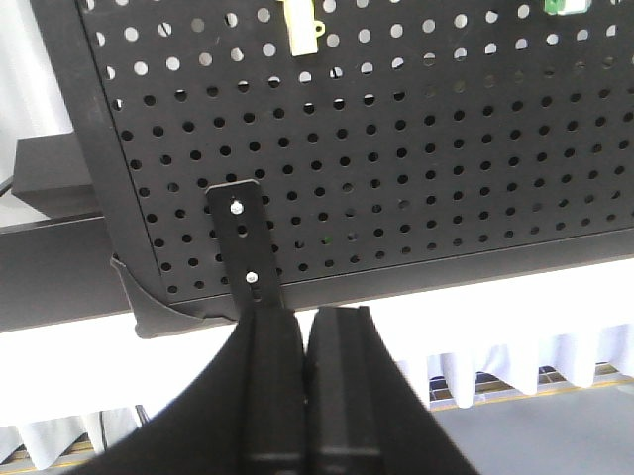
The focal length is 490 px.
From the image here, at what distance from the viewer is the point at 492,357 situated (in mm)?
1271

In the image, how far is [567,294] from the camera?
306mm

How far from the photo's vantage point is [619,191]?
0.29m

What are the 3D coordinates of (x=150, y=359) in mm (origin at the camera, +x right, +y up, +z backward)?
(-95, -88, -302)

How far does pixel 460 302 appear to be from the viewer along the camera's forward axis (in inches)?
12.16

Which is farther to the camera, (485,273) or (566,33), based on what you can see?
(485,273)

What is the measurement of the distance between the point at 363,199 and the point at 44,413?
228mm

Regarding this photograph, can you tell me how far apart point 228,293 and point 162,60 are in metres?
0.14

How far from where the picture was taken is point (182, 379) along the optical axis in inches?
11.66

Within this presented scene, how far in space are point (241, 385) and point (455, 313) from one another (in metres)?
0.25

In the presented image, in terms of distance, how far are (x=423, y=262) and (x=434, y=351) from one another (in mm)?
54

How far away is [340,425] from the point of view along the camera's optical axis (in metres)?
0.07

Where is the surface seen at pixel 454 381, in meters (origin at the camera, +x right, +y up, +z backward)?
(0.373, -0.412, -1.233)

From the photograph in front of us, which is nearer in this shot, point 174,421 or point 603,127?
point 174,421

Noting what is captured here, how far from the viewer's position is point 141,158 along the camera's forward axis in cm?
25.9

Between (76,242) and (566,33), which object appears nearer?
(566,33)

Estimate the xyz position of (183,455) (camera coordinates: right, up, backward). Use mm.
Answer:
(-16, -31, -63)

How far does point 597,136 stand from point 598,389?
4.095 ft

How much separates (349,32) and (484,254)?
0.16m

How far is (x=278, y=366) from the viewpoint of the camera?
0.09 meters

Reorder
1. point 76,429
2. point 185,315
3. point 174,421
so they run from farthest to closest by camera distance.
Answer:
point 76,429
point 185,315
point 174,421

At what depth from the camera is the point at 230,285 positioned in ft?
0.96

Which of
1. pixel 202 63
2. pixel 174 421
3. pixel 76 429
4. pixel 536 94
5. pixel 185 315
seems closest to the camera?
pixel 174 421
